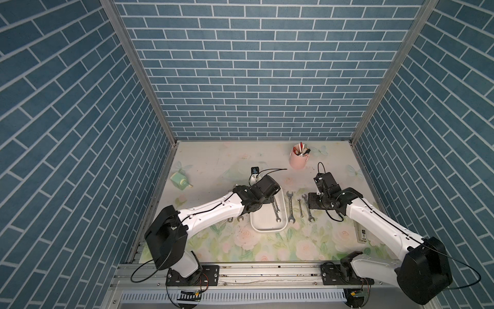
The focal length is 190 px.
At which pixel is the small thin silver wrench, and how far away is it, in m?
(302, 215), 0.912 m
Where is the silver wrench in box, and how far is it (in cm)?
(311, 218), 90.6 cm
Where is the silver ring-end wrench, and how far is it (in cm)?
(278, 219), 89.6 cm
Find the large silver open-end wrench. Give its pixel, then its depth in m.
(292, 217), 0.909 m
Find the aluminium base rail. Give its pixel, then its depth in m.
(151, 276), 0.360 m
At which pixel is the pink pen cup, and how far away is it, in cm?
(299, 156), 100.7 cm
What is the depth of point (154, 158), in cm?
105.2
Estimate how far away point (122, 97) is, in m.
0.803
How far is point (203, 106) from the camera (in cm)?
107.2
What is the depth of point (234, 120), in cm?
115.1
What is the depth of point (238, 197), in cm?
56.3
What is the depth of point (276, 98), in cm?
102.7
